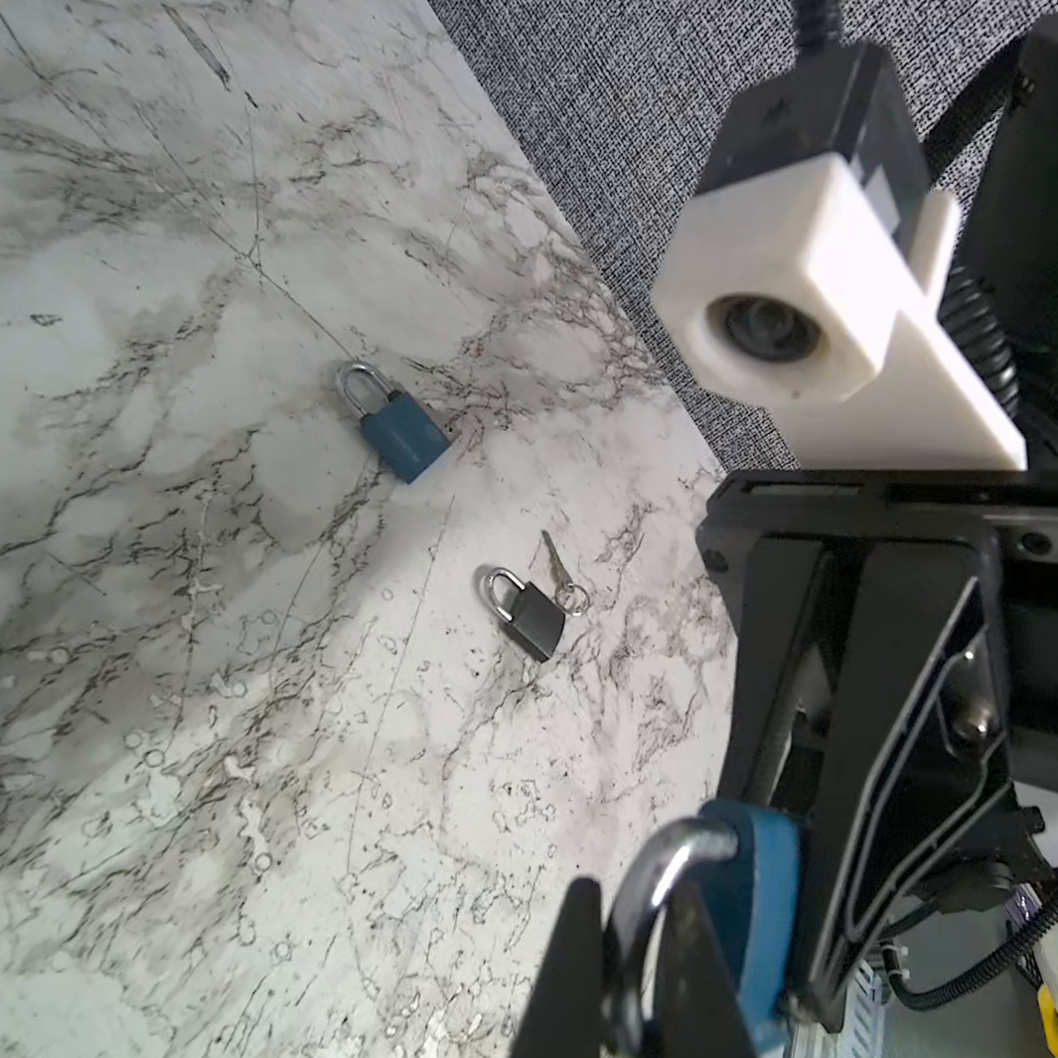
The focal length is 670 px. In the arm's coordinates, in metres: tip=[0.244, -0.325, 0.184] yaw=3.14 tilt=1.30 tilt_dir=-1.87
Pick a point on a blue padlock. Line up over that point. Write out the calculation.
Blue padlock: pixel (395, 430)
Going straight down, the gripper lands at: (157, 1037)
Offset right in the image ≈ 0.009 m
Offset up in the image ≈ 0.229 m
Image right, in the arm's axes = (cos(yaw), sin(yaw)) = (cos(3.14), sin(3.14)) = (-1.000, 0.002)
Image up, in the arm's axes = (-sin(yaw), cos(yaw)) = (-0.002, -1.000)
Move = offset right · image right + offset up · image up = 0.009 · (-1.000, 0.002) + 0.229 · (-0.002, -1.000) = (-0.009, -0.229) m
Target = tip + move = (0.244, -0.325) + (-0.009, -0.229) = (0.235, -0.554) m
Length of the move = √((-0.009)² + (-0.229)²) = 0.229 m
Lined up before the move (within 0.02 m)? 0.229 ≥ 0.02, so no
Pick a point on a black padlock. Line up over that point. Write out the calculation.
Black padlock: pixel (529, 620)
Going straight down, the gripper lands at: (157, 1037)
Offset right in the image ≈ 0.105 m
Offset up in the image ≈ 0.172 m
Image right, in the arm's axes = (cos(yaw), sin(yaw)) = (cos(3.14), sin(3.14)) = (-1.000, 0.002)
Image up, in the arm's axes = (-sin(yaw), cos(yaw)) = (-0.002, -1.000)
Move = offset right · image right + offset up · image up = 0.105 · (-1.000, 0.002) + 0.172 · (-0.002, -1.000) = (-0.105, -0.172) m
Target = tip + move = (0.244, -0.325) + (-0.105, -0.172) = (0.139, -0.497) m
Length of the move = √((-0.105)² + (-0.172)²) = 0.202 m
Lined up before the move (within 0.02 m)? 0.202 ≥ 0.02, so no
